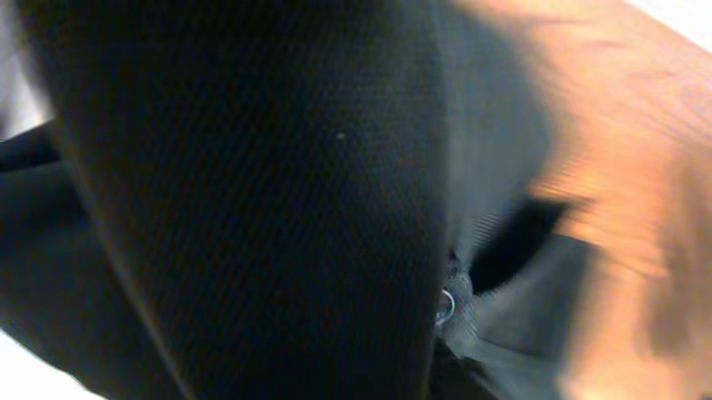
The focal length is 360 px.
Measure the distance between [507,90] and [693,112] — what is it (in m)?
0.364

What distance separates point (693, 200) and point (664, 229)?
90 millimetres

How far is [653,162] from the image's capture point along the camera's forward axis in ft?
1.522

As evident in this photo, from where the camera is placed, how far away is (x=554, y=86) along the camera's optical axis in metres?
0.378

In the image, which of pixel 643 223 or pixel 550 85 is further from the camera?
pixel 643 223

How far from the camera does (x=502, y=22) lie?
0.344 meters

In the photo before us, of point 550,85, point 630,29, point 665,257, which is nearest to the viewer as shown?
point 550,85

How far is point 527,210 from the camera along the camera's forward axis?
1.292 ft

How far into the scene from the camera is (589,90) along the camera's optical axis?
1.321ft

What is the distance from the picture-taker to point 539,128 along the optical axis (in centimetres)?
37.8

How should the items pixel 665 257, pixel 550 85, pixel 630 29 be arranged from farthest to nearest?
pixel 665 257
pixel 630 29
pixel 550 85

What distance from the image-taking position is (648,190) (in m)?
0.458

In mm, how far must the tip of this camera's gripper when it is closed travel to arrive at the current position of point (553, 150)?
367

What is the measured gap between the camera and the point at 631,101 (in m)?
0.442

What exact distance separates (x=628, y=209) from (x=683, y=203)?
0.140 metres

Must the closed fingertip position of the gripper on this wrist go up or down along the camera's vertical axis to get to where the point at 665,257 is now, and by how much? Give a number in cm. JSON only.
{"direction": "down", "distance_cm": 4.2}

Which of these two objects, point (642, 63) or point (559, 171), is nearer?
point (559, 171)

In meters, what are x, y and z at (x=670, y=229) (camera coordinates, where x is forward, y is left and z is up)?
(0.482, -0.421, -0.039)

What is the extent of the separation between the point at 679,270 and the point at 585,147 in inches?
10.30

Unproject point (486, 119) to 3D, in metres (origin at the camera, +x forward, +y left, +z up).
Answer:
(0.357, -0.128, 0.081)

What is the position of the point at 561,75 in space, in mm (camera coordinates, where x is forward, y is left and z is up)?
(382, -216, 134)

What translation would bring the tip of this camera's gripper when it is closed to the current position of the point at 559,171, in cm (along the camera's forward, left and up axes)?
(28.7, -21.5, 6.5)

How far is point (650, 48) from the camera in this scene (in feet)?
1.518

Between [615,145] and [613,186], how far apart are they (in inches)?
1.94

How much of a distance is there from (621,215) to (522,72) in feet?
0.731

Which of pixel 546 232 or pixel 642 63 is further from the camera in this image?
pixel 642 63
